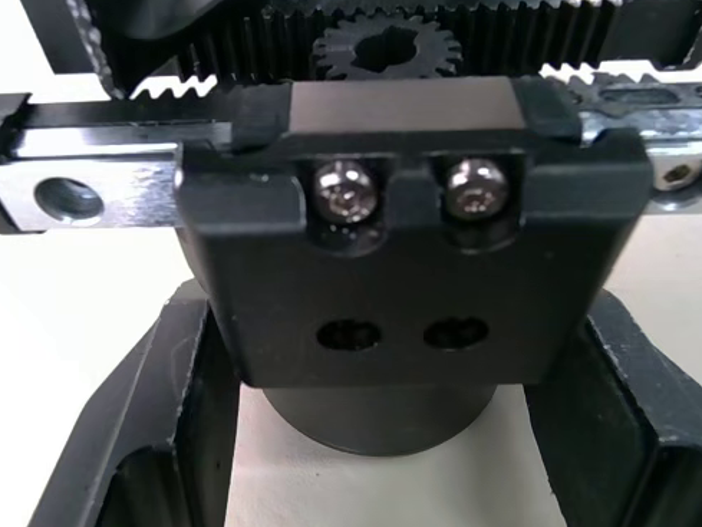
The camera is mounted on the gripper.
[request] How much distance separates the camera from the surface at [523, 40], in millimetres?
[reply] 64 mm
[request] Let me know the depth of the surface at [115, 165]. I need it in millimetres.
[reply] 52 mm
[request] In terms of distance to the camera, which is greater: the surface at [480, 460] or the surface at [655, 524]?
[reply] the surface at [480, 460]
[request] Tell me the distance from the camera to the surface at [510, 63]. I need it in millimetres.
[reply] 67 mm
